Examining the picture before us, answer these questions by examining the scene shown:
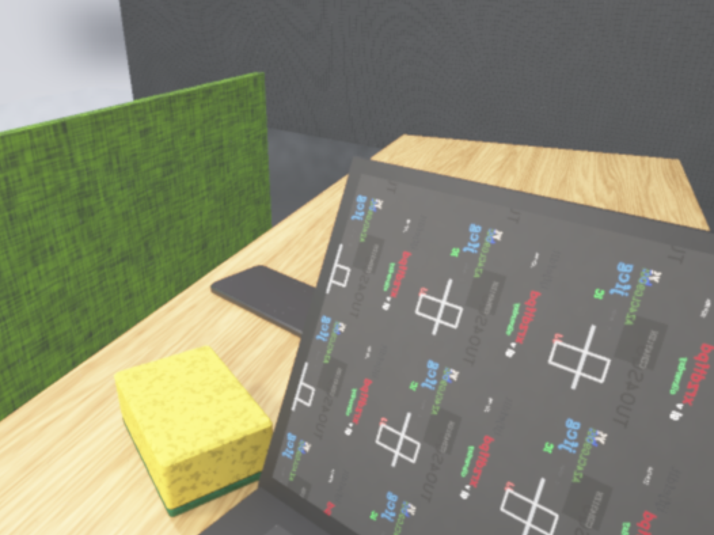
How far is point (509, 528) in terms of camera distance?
265 millimetres

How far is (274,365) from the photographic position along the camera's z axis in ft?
1.577

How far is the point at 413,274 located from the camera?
0.306 m

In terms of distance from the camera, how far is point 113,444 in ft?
1.295

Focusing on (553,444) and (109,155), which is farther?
(109,155)

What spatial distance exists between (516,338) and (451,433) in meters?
0.055

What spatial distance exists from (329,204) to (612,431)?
63.5 centimetres

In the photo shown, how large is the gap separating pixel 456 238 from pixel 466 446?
0.099m

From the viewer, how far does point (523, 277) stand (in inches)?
10.81

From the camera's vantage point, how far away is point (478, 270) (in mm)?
287

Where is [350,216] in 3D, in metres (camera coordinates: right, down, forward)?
(-0.003, -0.028, 0.332)

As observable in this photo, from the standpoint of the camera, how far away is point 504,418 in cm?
27.2

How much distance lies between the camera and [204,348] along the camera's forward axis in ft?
1.405

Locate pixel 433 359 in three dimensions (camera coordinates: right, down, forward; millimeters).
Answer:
(37, 45, 295)

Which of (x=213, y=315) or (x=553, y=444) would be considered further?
(x=213, y=315)

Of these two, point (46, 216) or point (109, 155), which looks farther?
point (109, 155)

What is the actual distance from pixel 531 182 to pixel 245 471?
73.3cm
